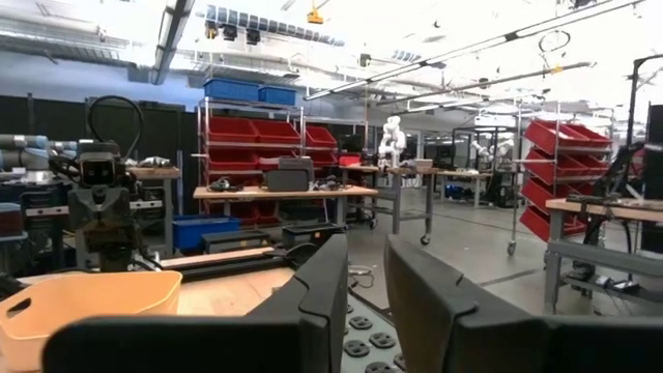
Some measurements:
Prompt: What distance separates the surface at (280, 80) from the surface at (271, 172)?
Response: 2.66 meters

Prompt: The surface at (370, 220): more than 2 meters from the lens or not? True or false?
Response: true

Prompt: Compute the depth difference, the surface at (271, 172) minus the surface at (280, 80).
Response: -2.13 meters

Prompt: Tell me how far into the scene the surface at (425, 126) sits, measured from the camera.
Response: 5.96 meters

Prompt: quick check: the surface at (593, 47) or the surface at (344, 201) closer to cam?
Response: the surface at (344, 201)

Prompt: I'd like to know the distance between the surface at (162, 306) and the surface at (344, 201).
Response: 3.24 meters

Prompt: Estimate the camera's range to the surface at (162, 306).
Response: 0.45 meters

